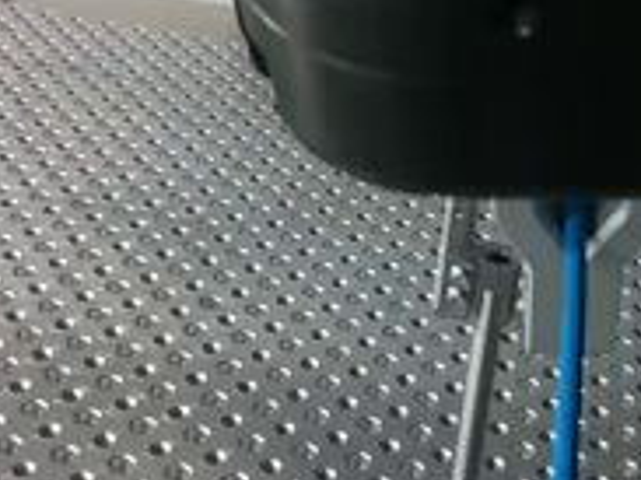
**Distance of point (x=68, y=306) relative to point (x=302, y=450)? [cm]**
12.8 cm

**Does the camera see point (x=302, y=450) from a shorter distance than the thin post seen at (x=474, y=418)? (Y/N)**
N

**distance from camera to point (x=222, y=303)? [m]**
0.472 m

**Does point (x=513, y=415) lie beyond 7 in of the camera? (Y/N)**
Y

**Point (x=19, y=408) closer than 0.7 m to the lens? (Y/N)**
Y

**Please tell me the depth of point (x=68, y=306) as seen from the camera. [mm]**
466 mm

